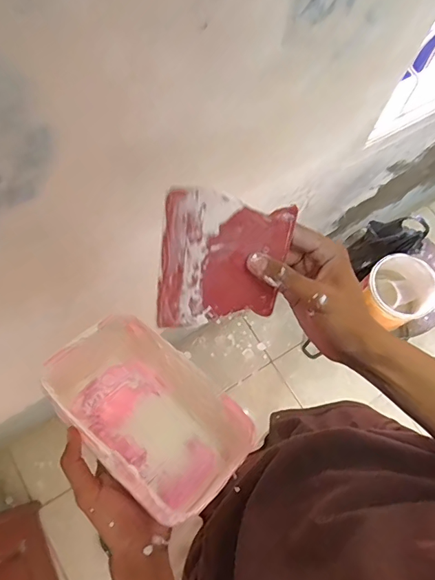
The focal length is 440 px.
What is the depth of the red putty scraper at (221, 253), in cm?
35.8
